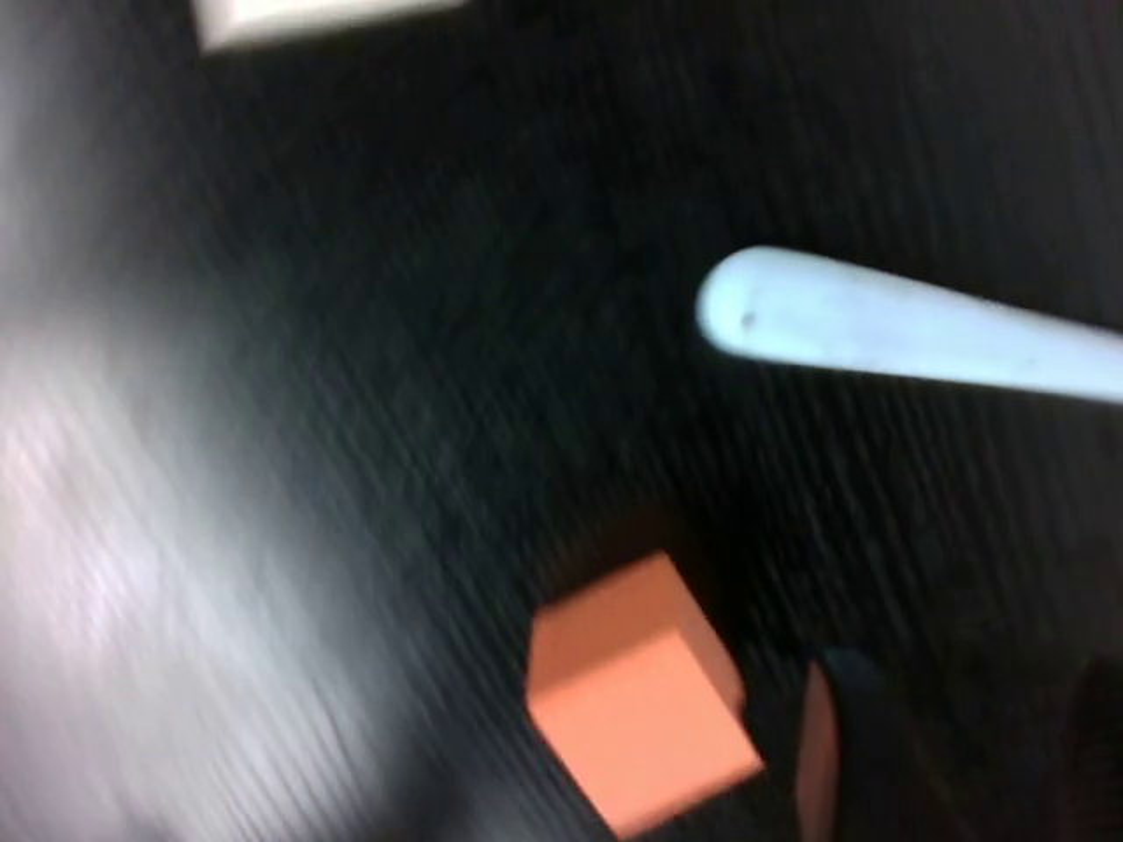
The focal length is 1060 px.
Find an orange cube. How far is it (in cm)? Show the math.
Pixel: (634, 685)
Edge pixels: (581, 592), (692, 803)
Apparent span = √((692 − 581)² + (803 − 592)²) = 238 px
Physical span ≈ 5.4 cm
Depth = focal length × physical span / apparent span = 1060 × 5.4 / 238 = 24.1 cm
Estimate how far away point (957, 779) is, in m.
0.280
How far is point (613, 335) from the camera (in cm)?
24.0
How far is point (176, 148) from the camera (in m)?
0.228
